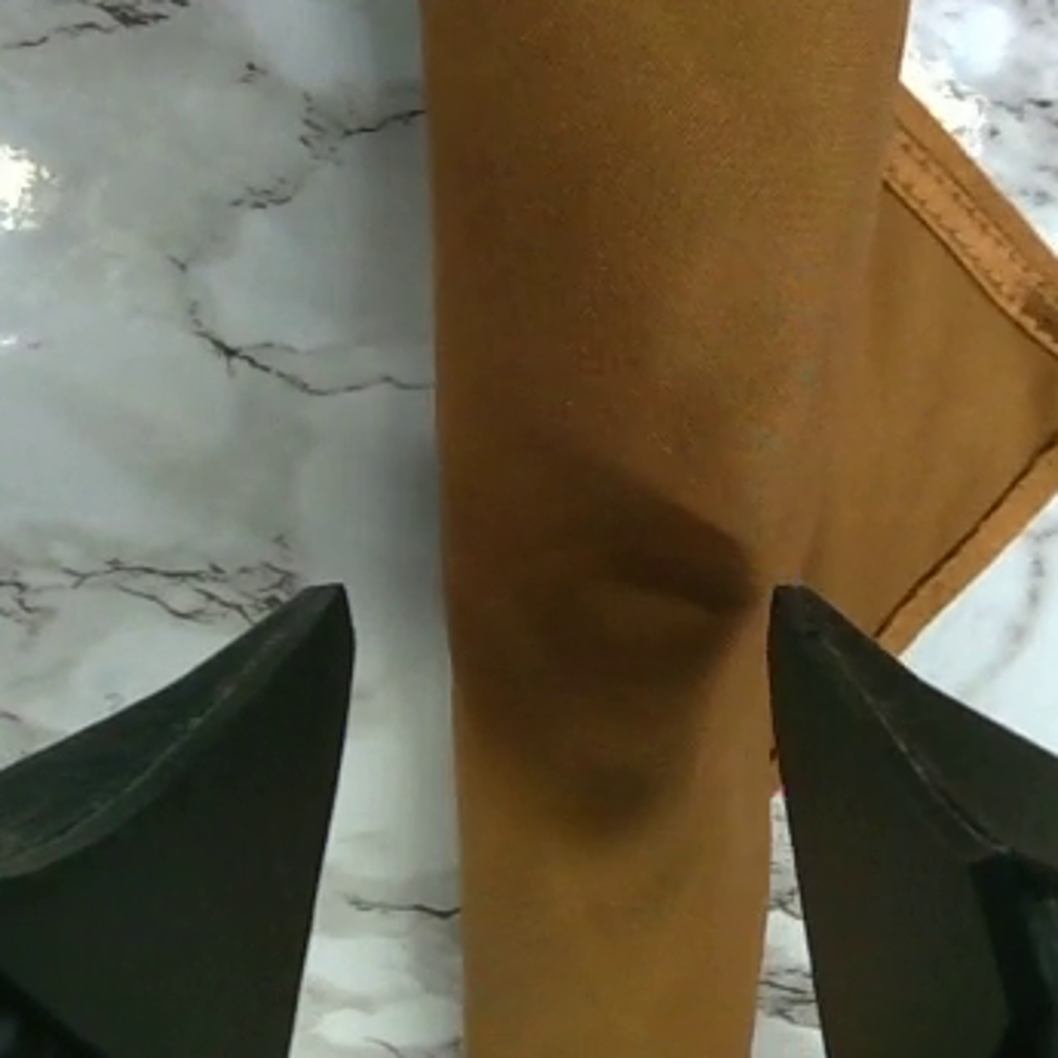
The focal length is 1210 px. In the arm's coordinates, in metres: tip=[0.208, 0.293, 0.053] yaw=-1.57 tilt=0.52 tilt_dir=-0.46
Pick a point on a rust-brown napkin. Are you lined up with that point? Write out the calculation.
Rust-brown napkin: at (657, 179)
Spot straight below the gripper: (543, 587)
Error right in the image ≈ 0.013 m
Error up in the image ≈ 0.053 m
Image right, in the arm's axes = (cos(yaw), sin(yaw)) = (cos(-1.57), sin(-1.57)) = (0.001, -1.000)
Image up, in the arm's axes = (-sin(yaw), cos(yaw)) = (1.000, 0.001)
Move = error right · image right + error up · image up = 0.013 · (0.001, -1.000) + 0.053 · (1.000, 0.001) = (0.053, -0.013) m
New position = tip + move = (0.208, 0.293) + (0.053, -0.013) = (0.261, 0.280) m
Length of the move = √(0.053² + (-0.013)²) = 0.055 m
Lined up (within 0.02 m)? 0.055 ≥ 0.02, so no
